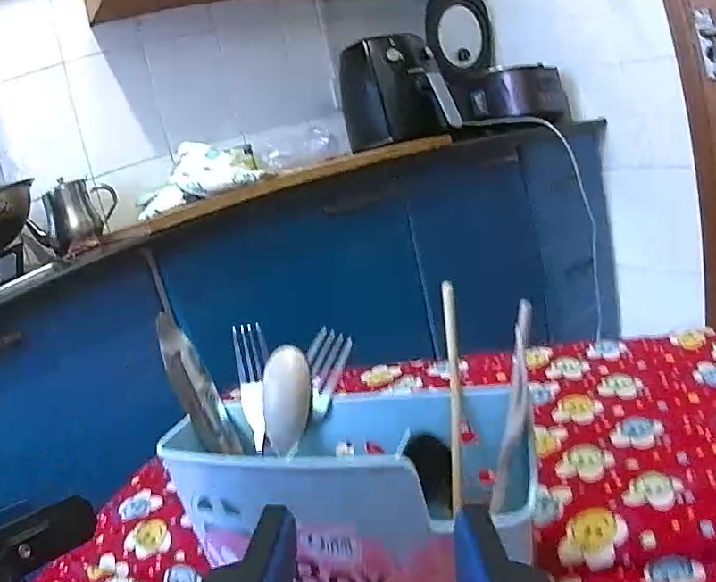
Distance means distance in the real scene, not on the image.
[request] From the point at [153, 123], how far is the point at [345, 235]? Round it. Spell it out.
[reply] Sixty-three centimetres
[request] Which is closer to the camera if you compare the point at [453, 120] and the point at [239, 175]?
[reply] The point at [239, 175]
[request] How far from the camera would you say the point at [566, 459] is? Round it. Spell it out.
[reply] Thirty-four centimetres
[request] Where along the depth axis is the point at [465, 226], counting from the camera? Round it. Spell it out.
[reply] One hundred eleven centimetres
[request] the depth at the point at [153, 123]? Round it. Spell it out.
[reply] One hundred twenty-one centimetres
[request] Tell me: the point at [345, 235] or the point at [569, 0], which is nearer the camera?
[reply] The point at [345, 235]
